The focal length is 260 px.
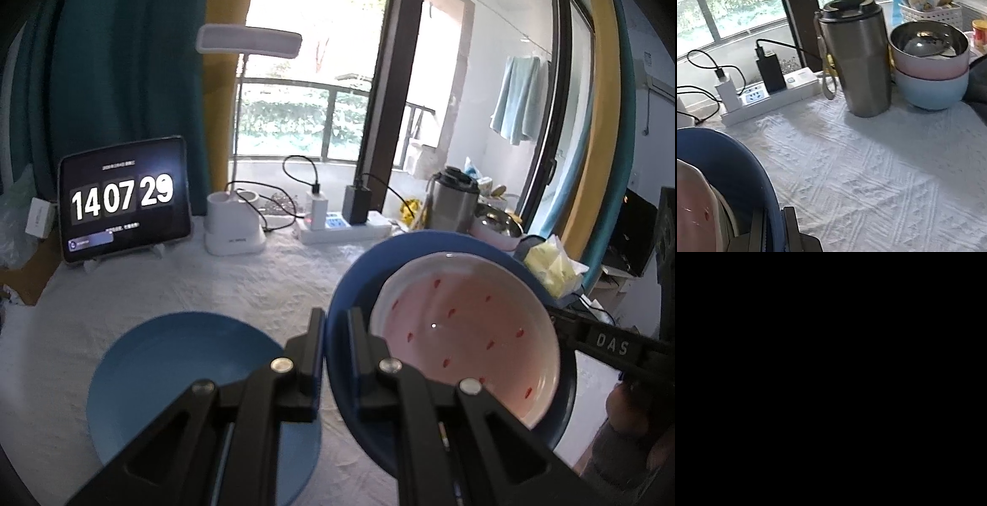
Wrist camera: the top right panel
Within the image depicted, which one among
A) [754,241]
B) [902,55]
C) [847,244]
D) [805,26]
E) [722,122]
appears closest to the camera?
[754,241]

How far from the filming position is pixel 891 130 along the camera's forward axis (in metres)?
0.353

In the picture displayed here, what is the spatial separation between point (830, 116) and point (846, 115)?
2.4cm

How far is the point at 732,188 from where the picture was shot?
0.130 m

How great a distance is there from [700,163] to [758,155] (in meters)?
0.216

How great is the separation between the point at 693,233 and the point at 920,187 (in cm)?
23.1

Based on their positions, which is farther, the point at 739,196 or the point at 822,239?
the point at 822,239

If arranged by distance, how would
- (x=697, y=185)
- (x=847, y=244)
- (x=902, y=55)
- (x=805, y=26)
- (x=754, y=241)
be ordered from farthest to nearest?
(x=805, y=26) → (x=902, y=55) → (x=847, y=244) → (x=697, y=185) → (x=754, y=241)

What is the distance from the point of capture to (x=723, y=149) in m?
0.130

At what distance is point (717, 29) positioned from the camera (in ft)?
5.702

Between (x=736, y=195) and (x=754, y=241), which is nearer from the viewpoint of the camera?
(x=754, y=241)

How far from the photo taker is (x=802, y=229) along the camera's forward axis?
25.2 cm

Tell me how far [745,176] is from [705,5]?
194.4 cm

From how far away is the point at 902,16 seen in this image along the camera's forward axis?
46.9 cm

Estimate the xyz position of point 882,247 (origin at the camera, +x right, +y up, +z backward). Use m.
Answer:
(0.053, -0.111, -0.223)

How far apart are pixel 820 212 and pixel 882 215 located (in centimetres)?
6.7

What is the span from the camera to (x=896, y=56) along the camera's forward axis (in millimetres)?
327

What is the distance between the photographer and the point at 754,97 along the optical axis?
1.455 ft

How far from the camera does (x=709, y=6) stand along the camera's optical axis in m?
1.634

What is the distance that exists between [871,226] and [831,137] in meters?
0.151

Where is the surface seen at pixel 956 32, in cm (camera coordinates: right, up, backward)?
(18.8, 13.3, -32.9)

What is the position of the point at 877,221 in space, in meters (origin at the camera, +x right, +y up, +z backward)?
(0.049, -0.094, -0.248)

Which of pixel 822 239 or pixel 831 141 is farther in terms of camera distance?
pixel 831 141
